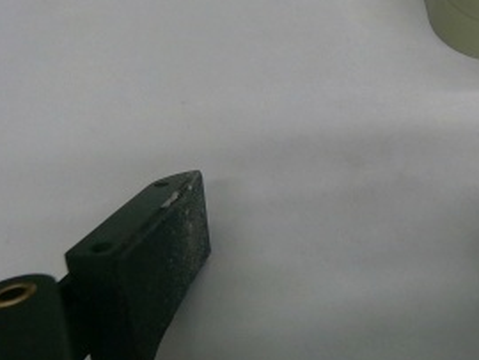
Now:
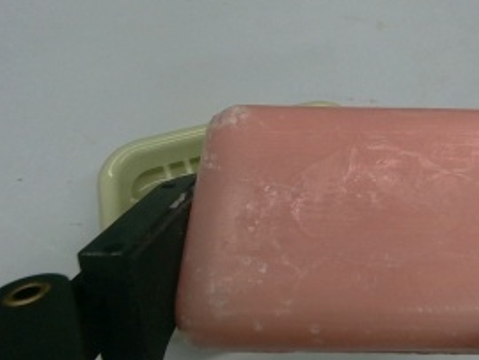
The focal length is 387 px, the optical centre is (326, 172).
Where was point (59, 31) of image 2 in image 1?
out of view
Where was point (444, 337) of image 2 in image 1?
out of view
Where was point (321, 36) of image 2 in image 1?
out of view
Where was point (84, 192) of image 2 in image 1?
out of view
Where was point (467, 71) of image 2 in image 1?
out of view
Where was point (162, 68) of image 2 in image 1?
out of view
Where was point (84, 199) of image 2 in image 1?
out of view
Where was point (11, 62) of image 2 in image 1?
out of view
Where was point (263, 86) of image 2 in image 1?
out of view
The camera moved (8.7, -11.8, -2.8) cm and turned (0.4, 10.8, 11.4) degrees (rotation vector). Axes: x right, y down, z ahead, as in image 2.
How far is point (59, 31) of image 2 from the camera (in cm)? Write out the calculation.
Same point in image 1: out of view, so can't triangulate
Depth by eye ≈ 24.8 cm
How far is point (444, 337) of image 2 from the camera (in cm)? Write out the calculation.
Same point in image 1: out of view, so can't triangulate
Depth by eye ≈ 6.5 cm
